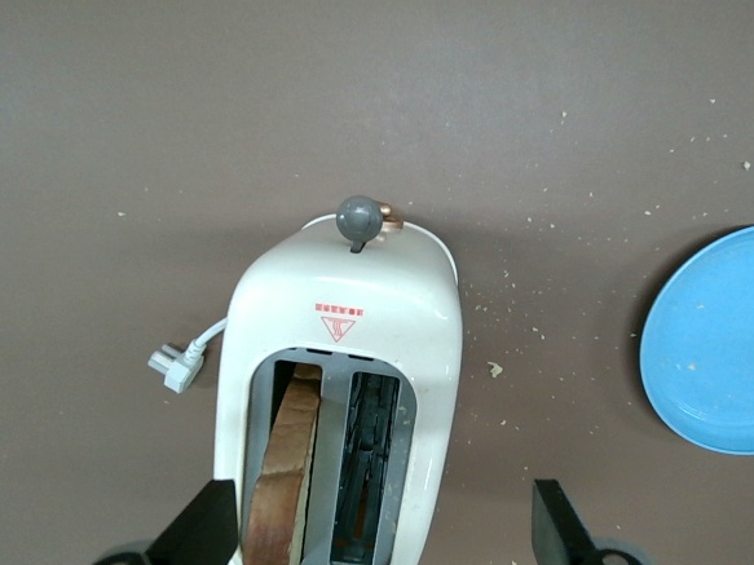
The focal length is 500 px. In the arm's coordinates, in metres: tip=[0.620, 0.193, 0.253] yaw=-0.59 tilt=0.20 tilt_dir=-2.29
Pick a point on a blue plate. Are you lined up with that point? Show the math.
Blue plate: at (733, 340)
Going straight down, the gripper lands at: (402, 366)
Offset right in the image ≈ 0.269 m
Offset up in the image ≈ -0.050 m, after correcting for the viewing angle (in raw pixels, the point is above the landing spot)
Image right, in the arm's axes = (cos(yaw), sin(yaw)) = (cos(-0.59), sin(-0.59)) = (0.831, -0.556)
Image up, in the arm's axes = (-sin(yaw), cos(yaw)) = (0.556, 0.831)
Move = offset right * image right + offset up * image up = 0.269 * (0.831, -0.556) + (-0.050) * (0.556, 0.831) = (0.196, -0.191) m
Goal = tip + move = (0.620, 0.193) + (0.196, -0.191) = (0.816, 0.002) m
Length of the move = sqrt(0.196^2 + (-0.191)^2) = 0.274 m
Lined up (within 0.02 m)? 0.274 >= 0.02, so no
